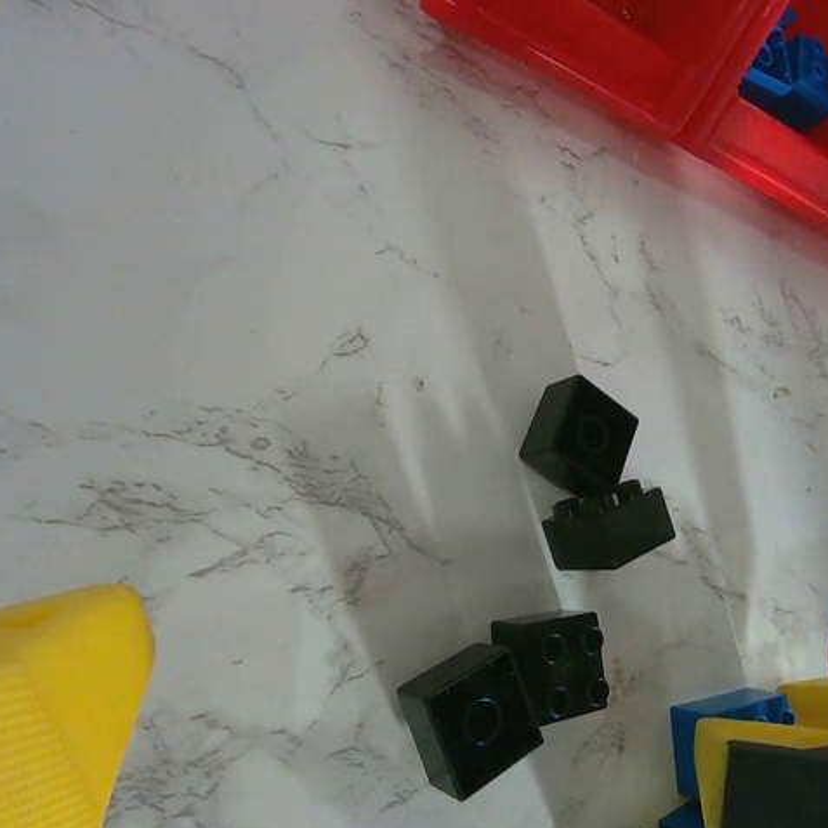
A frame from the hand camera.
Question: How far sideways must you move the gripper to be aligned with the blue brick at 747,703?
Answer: About 0.098 meters right.

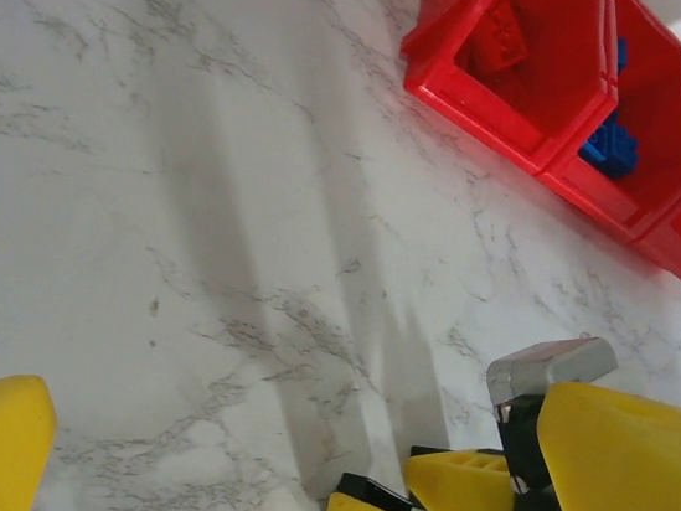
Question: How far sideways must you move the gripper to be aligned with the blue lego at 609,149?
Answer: About 0.252 meters right.

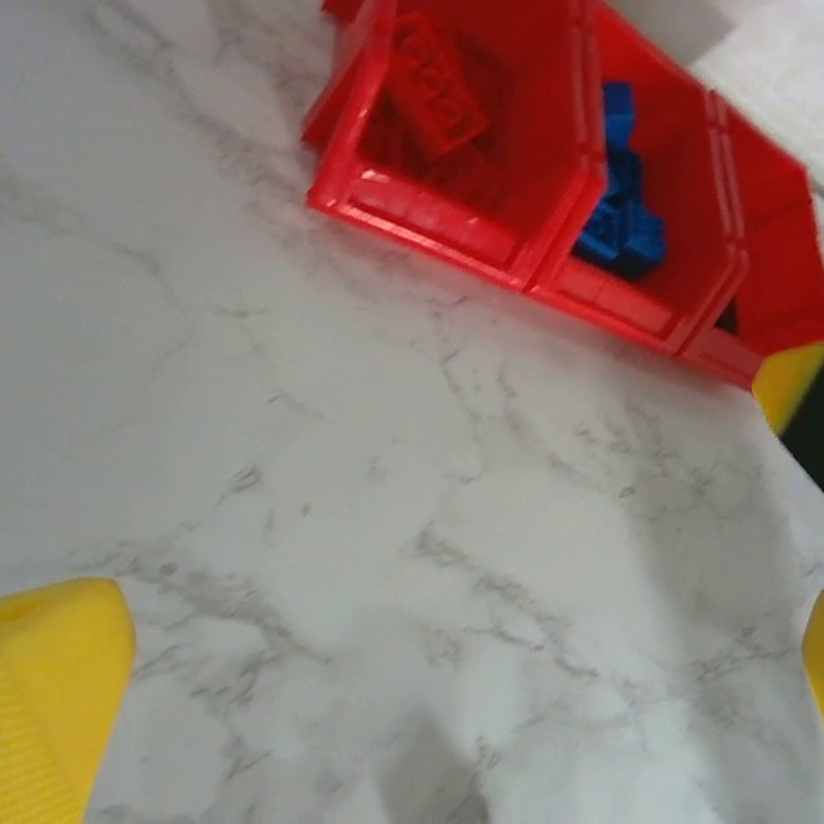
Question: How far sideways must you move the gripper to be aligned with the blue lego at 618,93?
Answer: About 0.091 meters right.

